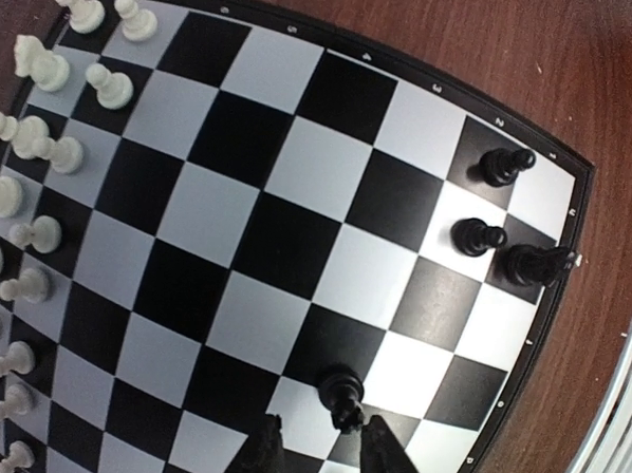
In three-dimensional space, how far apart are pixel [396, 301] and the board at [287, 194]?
5.7 cm
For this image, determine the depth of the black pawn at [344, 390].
11.9 cm
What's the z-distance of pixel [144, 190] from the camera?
12.7 cm
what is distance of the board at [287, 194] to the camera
13.0 cm
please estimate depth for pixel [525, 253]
12.8 cm
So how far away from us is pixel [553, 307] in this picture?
13.5 cm
